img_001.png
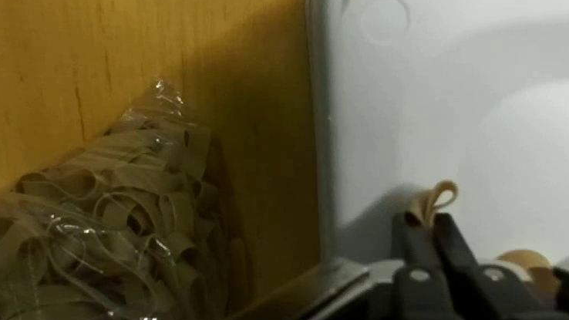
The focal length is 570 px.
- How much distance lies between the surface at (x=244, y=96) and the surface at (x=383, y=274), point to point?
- Around 9 inches
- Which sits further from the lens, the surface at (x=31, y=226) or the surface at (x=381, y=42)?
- The surface at (x=31, y=226)
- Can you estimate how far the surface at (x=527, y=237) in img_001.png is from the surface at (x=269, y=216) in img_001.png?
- Around 8 inches
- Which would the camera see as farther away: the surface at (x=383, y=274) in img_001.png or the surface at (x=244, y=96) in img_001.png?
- The surface at (x=244, y=96) in img_001.png
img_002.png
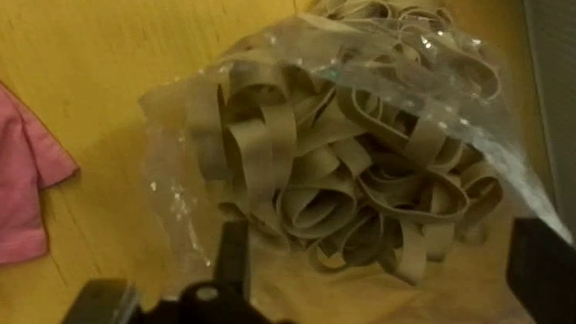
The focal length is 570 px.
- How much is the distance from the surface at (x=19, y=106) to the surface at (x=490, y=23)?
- Around 13 inches
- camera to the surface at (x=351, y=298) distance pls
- Around 11 inches
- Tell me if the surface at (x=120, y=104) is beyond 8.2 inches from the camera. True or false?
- True
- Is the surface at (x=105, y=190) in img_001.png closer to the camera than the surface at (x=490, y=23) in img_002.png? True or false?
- True
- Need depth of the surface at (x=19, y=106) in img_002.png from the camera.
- Around 15 inches
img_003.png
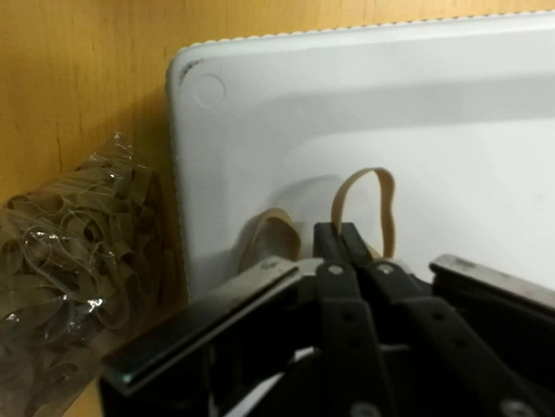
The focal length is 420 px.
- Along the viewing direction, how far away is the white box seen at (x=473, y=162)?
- Around 8 inches
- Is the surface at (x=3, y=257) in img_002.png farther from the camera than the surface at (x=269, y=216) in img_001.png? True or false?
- True
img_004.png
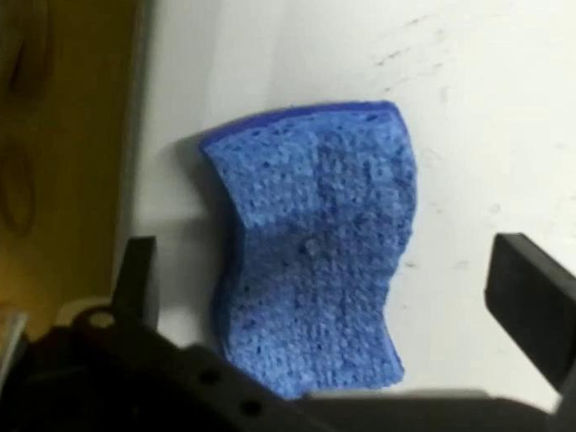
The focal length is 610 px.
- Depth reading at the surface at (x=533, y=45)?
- Around 8 inches
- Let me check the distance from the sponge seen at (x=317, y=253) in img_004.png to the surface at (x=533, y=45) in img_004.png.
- Around 4 inches
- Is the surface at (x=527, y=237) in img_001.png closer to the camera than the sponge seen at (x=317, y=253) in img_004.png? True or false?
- True
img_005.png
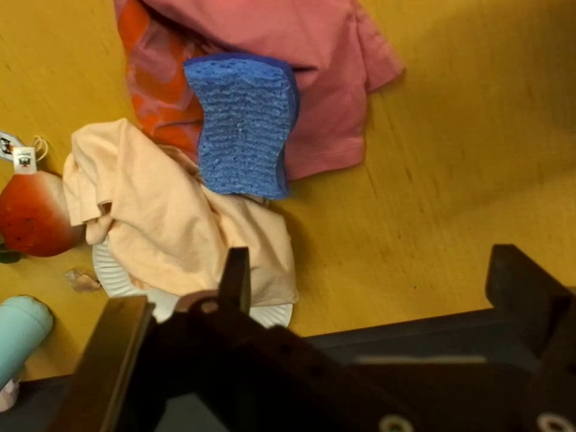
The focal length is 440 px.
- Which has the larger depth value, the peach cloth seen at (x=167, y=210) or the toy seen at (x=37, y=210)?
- The toy
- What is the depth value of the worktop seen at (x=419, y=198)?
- Around 15 inches
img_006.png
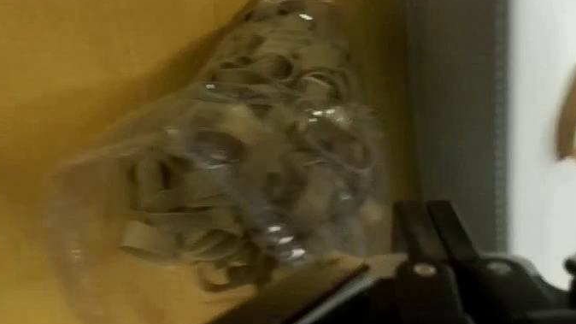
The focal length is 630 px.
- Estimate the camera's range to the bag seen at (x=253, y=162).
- Around 10 inches
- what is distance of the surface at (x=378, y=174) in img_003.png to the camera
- Around 8 inches
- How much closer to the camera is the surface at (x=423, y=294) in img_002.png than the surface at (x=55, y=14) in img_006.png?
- 6 inches
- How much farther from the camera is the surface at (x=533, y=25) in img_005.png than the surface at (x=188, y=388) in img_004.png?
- 8 inches
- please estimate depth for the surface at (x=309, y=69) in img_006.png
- Around 14 inches
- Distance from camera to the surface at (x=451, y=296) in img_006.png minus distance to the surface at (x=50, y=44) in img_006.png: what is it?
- Around -12 inches
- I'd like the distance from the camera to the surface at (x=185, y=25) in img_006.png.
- Around 17 inches
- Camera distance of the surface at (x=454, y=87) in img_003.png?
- Around 7 inches
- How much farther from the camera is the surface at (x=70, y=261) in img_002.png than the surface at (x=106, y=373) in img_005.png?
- 14 inches
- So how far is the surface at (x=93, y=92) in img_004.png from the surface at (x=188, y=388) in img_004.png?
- Around 12 inches
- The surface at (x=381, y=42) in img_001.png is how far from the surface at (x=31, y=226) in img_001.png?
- Around 6 inches
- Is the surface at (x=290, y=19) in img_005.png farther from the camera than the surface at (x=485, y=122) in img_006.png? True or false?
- False
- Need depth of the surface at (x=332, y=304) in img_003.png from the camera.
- Around 4 inches
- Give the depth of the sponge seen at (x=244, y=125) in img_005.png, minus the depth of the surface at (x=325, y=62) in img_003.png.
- 4 inches
